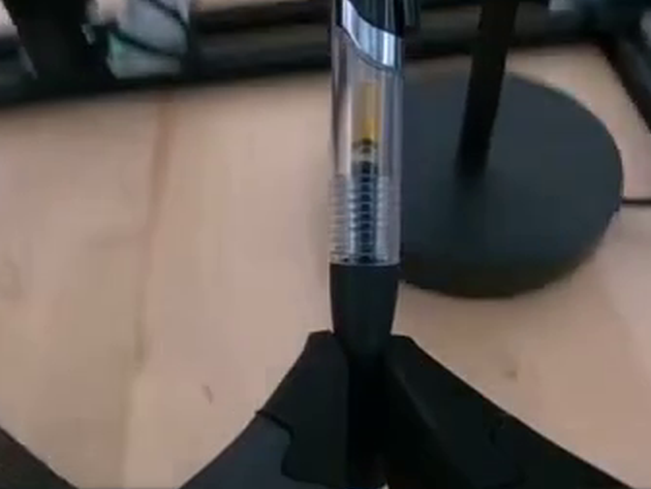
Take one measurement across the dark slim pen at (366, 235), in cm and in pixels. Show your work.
Physical size ≈ 1.1 cm
Endpoints: (332, 235), (398, 235)
Size in the image = 398 - 332 = 66 px
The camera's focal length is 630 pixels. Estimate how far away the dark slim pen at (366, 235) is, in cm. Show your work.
Depth = focal length · physical size / size in the image = 630 · 1.1 / 66 = 10.5 cm
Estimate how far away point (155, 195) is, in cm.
37.1
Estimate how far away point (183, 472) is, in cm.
27.1
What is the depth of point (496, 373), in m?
0.285
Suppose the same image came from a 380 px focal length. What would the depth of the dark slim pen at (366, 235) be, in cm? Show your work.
Depth = focal length · physical size / size in the image = 380 · 1.1 / 66 = 6.3 cm
